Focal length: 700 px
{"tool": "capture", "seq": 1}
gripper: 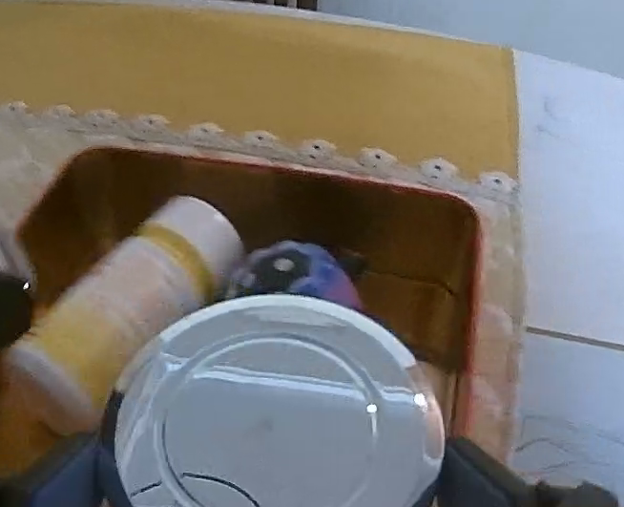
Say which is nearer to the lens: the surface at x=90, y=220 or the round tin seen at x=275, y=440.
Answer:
The round tin seen at x=275, y=440
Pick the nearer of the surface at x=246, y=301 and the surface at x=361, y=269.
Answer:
The surface at x=246, y=301
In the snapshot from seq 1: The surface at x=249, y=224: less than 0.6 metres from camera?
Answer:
Yes
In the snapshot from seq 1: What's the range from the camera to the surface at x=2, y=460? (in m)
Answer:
Roughly 0.258 metres
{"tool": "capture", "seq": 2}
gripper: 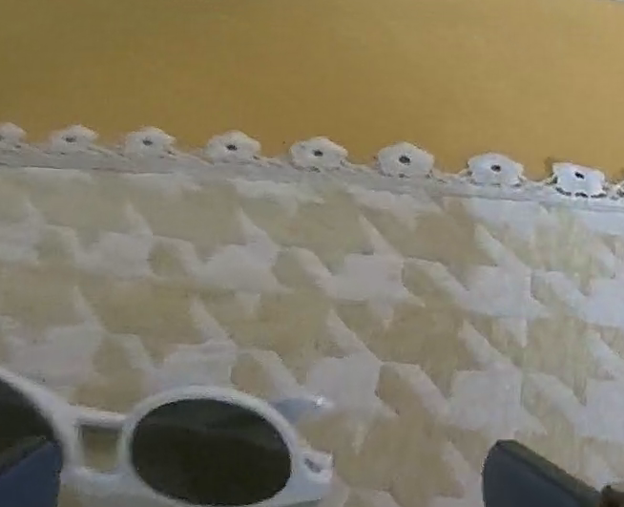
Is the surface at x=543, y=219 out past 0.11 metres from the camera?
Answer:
Yes
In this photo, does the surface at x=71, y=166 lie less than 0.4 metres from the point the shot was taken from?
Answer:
Yes
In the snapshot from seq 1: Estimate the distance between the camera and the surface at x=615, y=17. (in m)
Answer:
Roughly 1.119 metres
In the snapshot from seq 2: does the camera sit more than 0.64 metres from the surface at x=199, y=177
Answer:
No
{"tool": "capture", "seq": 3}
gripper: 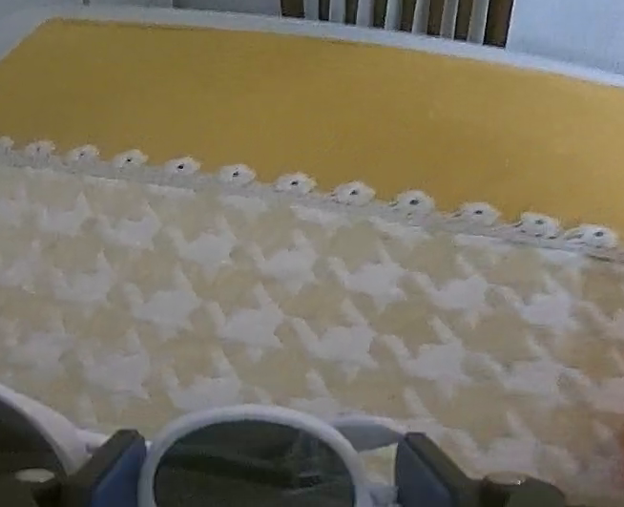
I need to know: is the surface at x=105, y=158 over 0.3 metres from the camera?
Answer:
Yes
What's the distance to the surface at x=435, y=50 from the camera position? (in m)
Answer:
Roughly 0.507 metres
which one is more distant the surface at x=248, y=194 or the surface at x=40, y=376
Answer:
The surface at x=248, y=194
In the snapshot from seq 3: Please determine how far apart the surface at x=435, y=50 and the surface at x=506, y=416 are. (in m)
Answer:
Roughly 0.304 metres
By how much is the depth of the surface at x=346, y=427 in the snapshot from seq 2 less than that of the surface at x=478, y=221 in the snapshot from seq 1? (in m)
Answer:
0.070 metres
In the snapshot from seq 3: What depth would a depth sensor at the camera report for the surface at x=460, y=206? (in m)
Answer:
Roughly 0.389 metres
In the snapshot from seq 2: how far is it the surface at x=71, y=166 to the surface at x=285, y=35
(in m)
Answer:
Roughly 0.126 metres
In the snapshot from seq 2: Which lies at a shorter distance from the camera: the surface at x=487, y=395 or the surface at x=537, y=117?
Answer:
The surface at x=487, y=395
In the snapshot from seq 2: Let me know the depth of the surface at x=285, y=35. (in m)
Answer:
Roughly 0.338 metres
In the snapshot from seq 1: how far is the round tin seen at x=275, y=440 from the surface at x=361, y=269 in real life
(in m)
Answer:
Roughly 0.188 metres
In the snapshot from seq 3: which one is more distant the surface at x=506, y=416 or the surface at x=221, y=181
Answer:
The surface at x=221, y=181
